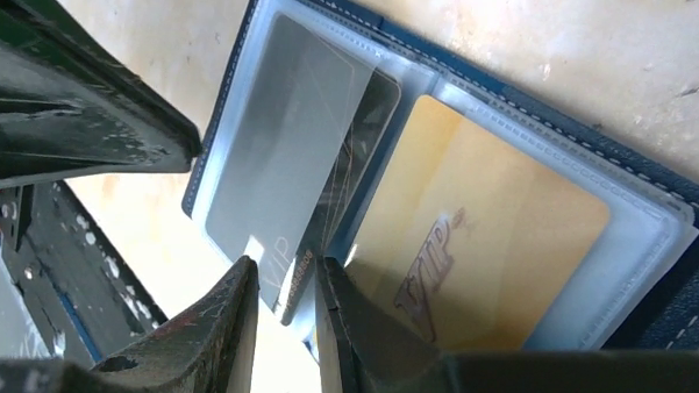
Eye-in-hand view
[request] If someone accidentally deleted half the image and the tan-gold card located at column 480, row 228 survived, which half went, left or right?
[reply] left
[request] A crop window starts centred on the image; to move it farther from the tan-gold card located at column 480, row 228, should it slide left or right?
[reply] left
